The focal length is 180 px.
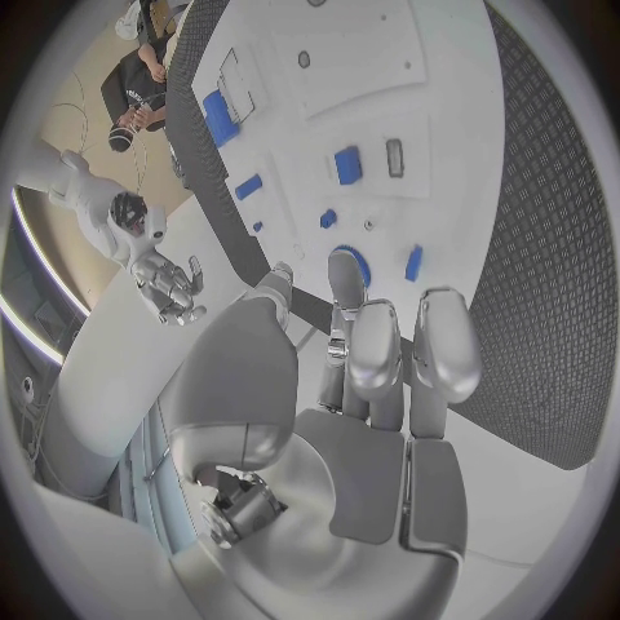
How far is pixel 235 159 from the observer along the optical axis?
229 millimetres

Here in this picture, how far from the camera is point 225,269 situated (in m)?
1.65

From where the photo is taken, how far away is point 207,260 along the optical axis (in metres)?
1.47

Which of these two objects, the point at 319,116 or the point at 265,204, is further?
the point at 265,204

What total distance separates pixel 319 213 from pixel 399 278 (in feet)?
0.37

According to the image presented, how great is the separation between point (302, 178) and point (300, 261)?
5.35 inches

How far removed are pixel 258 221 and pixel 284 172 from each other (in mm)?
112

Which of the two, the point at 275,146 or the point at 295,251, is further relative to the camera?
the point at 295,251

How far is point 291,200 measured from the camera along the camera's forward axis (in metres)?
0.22

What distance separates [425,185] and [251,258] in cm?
45.8

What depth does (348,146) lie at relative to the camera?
11.7 centimetres

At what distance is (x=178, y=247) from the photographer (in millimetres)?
1232

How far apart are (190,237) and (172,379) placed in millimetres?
1082

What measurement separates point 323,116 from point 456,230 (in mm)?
133

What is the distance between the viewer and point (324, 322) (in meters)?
0.42

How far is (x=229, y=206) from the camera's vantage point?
0.37 meters

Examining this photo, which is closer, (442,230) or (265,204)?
(442,230)

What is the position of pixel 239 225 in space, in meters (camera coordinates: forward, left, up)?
(0.392, 0.181, 0.176)

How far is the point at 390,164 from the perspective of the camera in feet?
0.34

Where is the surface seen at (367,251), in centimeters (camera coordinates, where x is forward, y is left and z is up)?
(18.9, -6.2, 5.7)

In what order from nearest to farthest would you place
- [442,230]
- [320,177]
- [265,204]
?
1. [442,230]
2. [320,177]
3. [265,204]

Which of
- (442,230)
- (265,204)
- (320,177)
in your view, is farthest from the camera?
(265,204)

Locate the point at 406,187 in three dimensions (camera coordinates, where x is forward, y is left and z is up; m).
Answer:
(0.108, -0.071, 0.076)
